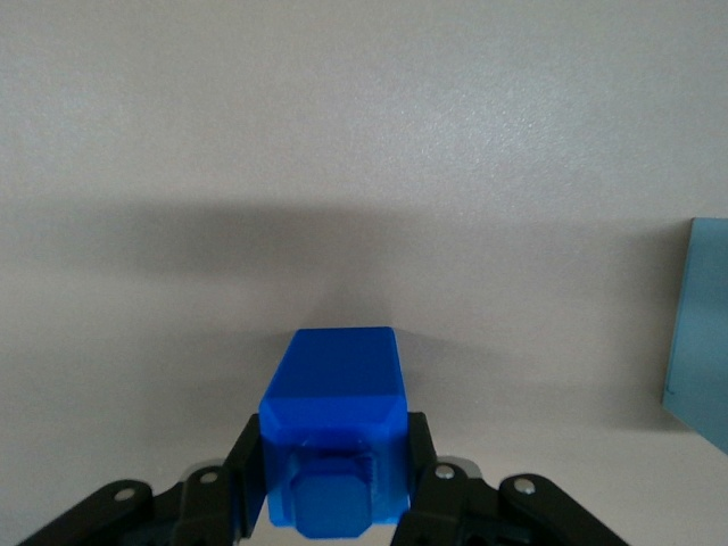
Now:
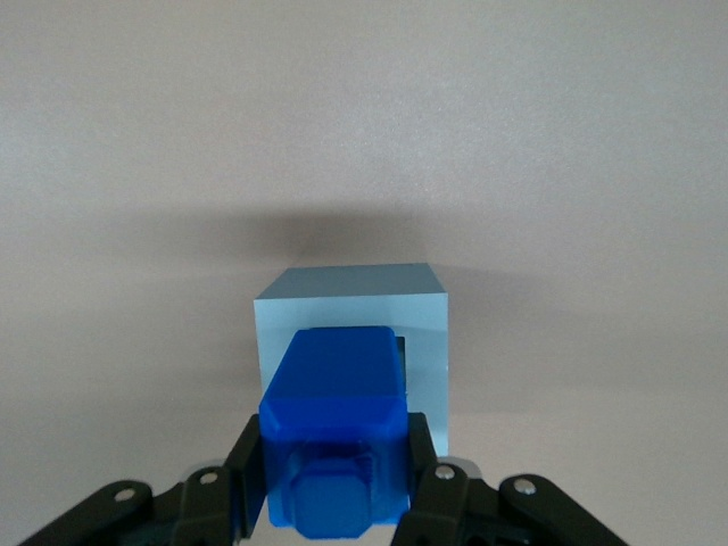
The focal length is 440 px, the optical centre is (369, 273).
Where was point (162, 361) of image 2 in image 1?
[483, 353]
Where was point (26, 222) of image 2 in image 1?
[318, 127]
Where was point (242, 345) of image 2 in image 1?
[606, 336]
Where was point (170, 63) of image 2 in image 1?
out of view
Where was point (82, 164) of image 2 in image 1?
[422, 41]
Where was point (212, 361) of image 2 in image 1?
[557, 357]
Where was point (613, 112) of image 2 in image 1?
out of view
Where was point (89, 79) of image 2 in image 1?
out of view
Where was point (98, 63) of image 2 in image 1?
out of view
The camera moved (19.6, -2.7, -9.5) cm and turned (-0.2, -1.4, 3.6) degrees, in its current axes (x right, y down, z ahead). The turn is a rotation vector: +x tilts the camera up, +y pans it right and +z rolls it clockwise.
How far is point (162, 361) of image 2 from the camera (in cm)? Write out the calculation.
Same point in image 1: (483, 353)
Lens distortion: small
With the camera's turn undone = (483, 353) rotated by (0.2, 1.4, -3.6) degrees = (499, 344)
Shift in x = 499 - 162 = 337 px
Pixels from centre = 499 - 369 = 130 px
Depth = (focal length * move right - pixels from centre * move ahead) / shift = (440 * 19.6 - 130 * (-9.5)) / 337 = (8624 - (-1235)) / 337 = 9859 / 337 = 29.3 cm
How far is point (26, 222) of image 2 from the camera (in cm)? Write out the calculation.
Same point in image 1: (318, 127)
Lens distortion: small
With the camera's turn undone = (318, 127) rotated by (0.2, 1.4, -3.6) degrees = (320, 129)
Shift in x = 320 - 26 = 294 px
Pixels from centre = 320 - 369 = -49 px
Depth = (focal length * move right - pixels from centre * move ahead) / shift = (440 * 19.6 - (-49) * (-9.5)) / 294 = (8624 - 465.5) / 294 = 8158.5 / 294 = 27.8 cm
